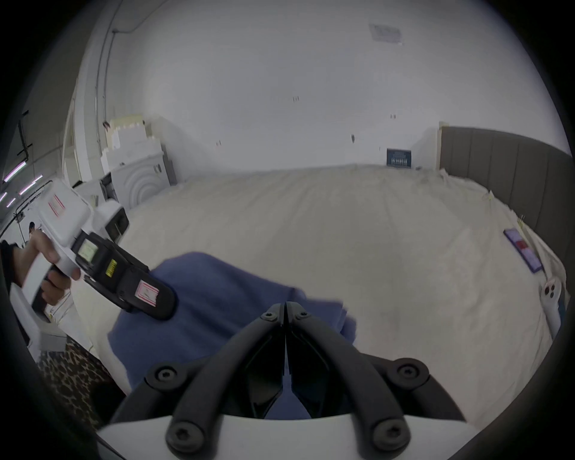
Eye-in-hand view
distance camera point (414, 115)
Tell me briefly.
Along the camera's viewing axis, point (414, 115) is 70.8 centimetres out.
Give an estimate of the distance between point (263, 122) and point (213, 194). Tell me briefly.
The distance from point (263, 122) to point (213, 194) is 68.3 centimetres.
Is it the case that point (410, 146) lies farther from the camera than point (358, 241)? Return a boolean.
True
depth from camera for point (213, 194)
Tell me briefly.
By my estimate, point (213, 194) is 68.9 centimetres from the camera.
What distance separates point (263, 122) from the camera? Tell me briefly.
The distance from the camera to point (263, 122) is 100.4 centimetres.
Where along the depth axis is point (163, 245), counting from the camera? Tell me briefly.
From the lens, point (163, 245) is about 36.7 centimetres away.
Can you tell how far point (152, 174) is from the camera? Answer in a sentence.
From the viewpoint of this photo, point (152, 174) is 111.5 centimetres away.
